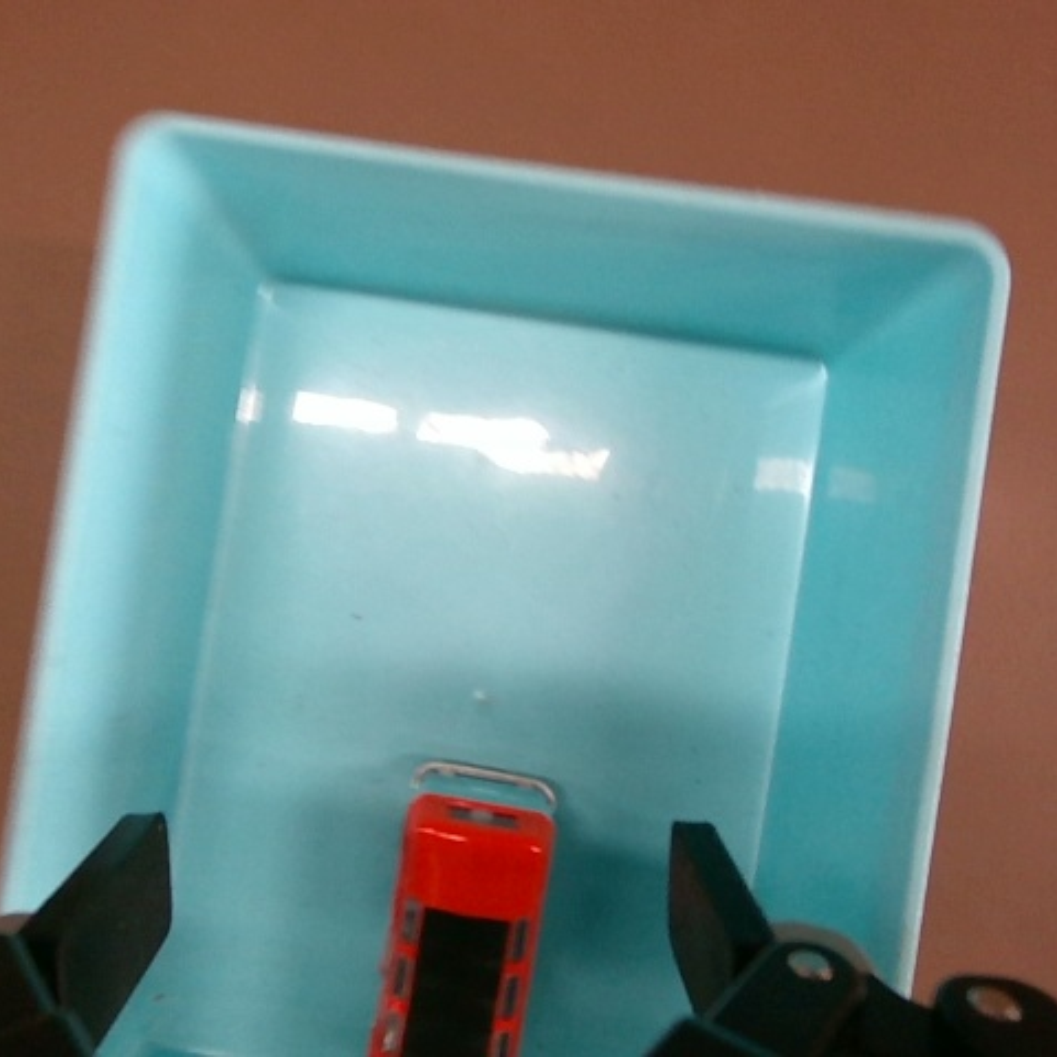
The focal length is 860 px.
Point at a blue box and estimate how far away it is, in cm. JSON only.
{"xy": [573, 478], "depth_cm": 32.2}
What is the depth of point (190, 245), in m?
0.27
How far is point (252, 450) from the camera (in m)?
0.33
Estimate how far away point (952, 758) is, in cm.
31.7
